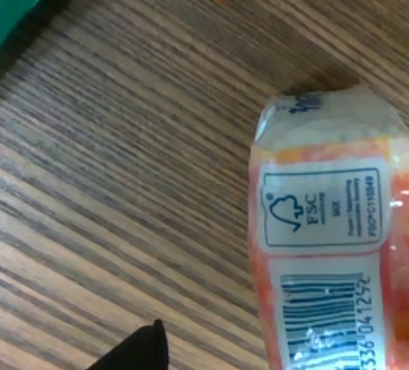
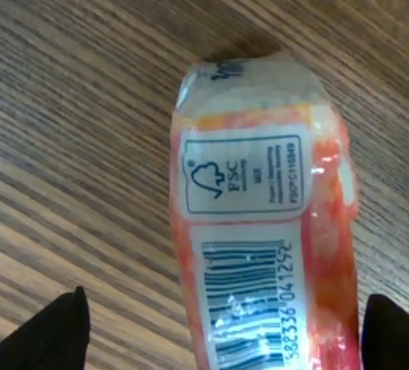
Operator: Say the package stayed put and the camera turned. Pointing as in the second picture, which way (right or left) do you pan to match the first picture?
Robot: Left
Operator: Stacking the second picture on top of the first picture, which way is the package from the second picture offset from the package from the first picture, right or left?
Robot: Left
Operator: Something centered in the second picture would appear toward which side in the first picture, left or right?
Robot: Right
